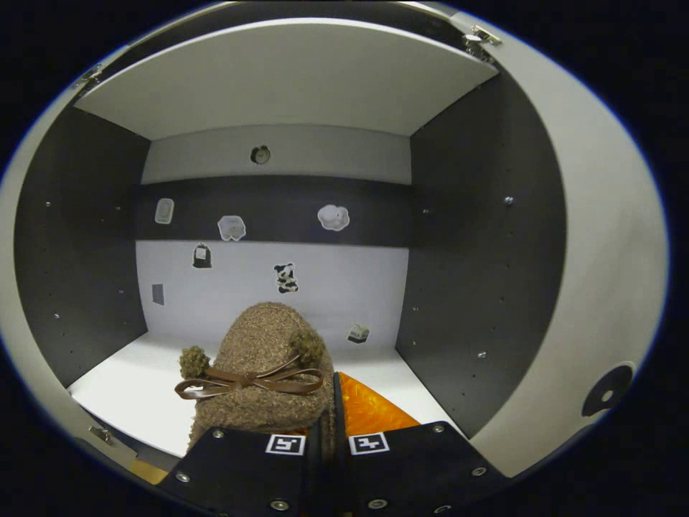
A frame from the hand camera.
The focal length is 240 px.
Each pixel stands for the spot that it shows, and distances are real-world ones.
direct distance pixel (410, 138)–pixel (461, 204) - 9 in
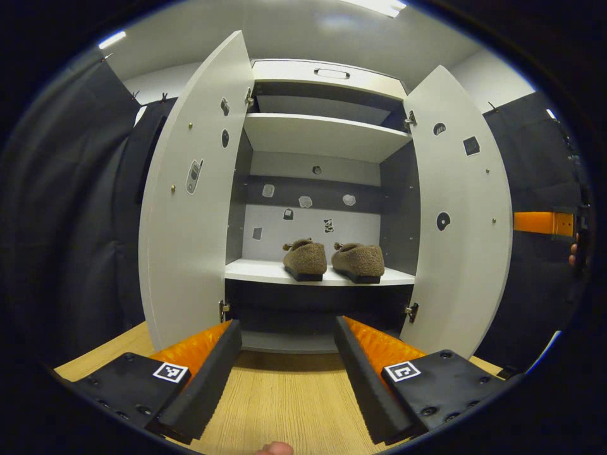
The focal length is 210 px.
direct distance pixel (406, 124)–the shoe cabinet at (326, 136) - 10 in
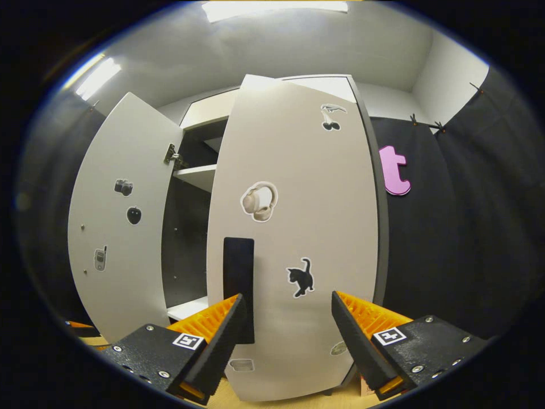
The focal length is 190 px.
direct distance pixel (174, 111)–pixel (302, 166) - 104 in
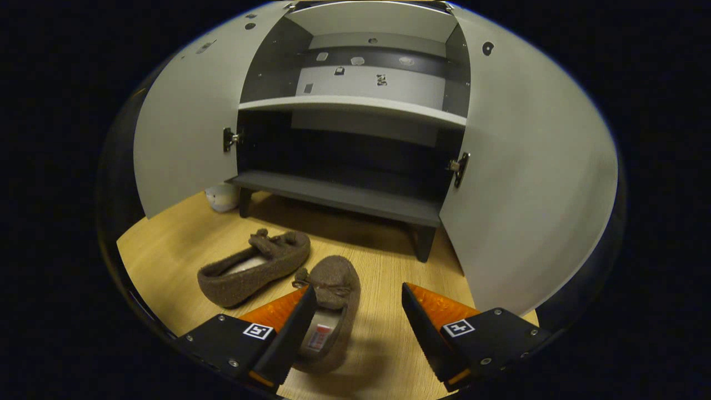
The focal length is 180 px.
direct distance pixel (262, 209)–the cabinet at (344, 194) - 11 in
